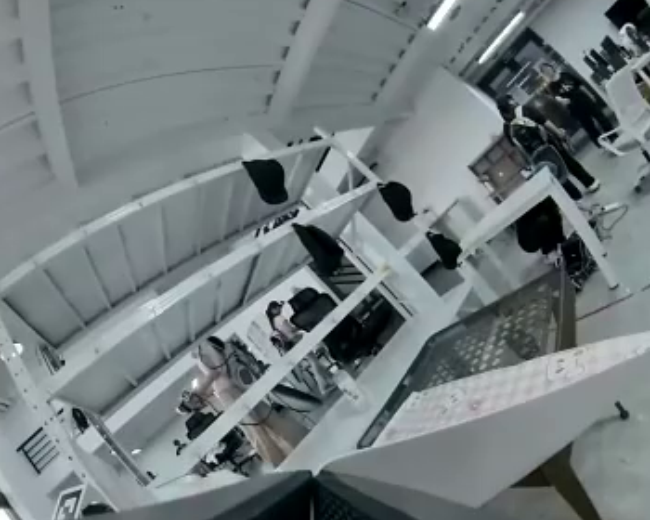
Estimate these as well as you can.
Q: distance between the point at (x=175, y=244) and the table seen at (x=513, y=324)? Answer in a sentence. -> That's roughly 1.44 m.
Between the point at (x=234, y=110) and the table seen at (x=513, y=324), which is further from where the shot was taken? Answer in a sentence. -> That would be the point at (x=234, y=110).
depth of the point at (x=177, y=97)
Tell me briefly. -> About 1.78 m.
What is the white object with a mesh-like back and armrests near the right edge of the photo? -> It is an office chair.
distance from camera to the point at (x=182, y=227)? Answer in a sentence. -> Its depth is about 1.28 m.
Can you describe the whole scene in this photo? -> The view is tilted and shows a bright indoor workspace with a ribbed pale ceiling and a white frame with several black items hanging from it. A white table stands on the right, with people in dark clothing and a white office chair farther back. In the foreground there is a pale surface with a checked pattern beside a dark, perforated panel.
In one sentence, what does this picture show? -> It shows a tilted view of an indoor workshop or office area with white framing, tables, equipment and a few people in the background.
